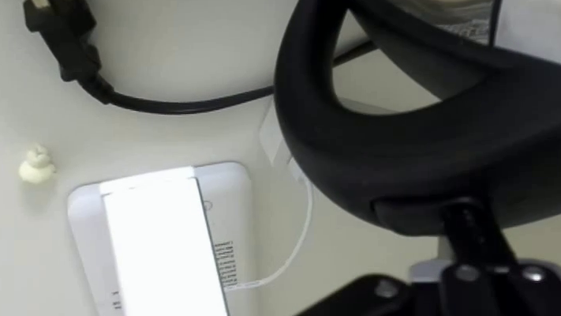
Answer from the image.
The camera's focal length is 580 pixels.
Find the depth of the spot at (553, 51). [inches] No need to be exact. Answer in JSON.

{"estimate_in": 6}

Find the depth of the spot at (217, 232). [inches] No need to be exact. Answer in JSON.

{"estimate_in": 16}

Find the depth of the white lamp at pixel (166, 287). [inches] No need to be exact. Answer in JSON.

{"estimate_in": 8}

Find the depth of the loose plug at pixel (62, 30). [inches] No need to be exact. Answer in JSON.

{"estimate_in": 11}

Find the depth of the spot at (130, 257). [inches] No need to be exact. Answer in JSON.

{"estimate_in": 8}

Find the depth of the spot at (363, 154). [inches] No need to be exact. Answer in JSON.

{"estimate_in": 7}

